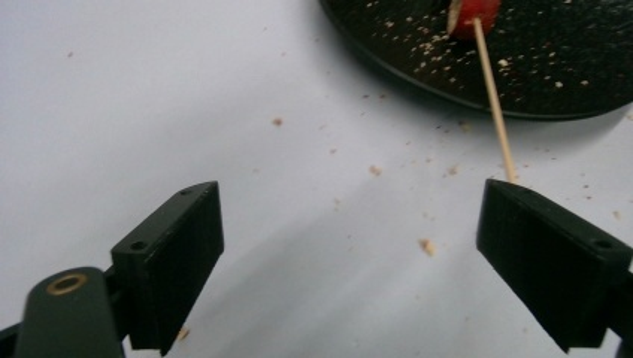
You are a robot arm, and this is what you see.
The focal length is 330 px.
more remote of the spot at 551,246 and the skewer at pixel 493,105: The skewer at pixel 493,105
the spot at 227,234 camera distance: 0.14 meters
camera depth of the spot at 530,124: 0.17 meters
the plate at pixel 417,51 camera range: 0.17 meters
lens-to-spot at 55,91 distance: 0.16 meters
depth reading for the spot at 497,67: 0.18 meters
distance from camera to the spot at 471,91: 0.16 meters
